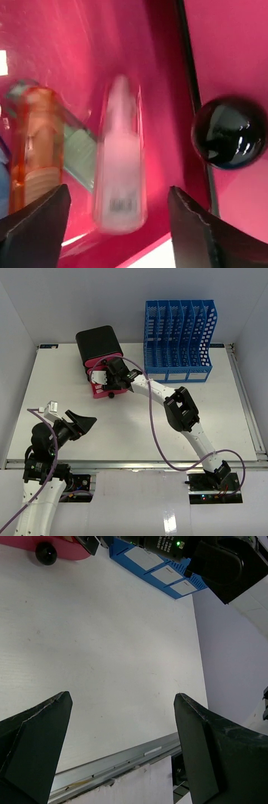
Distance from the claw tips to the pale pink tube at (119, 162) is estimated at 1.6cm.
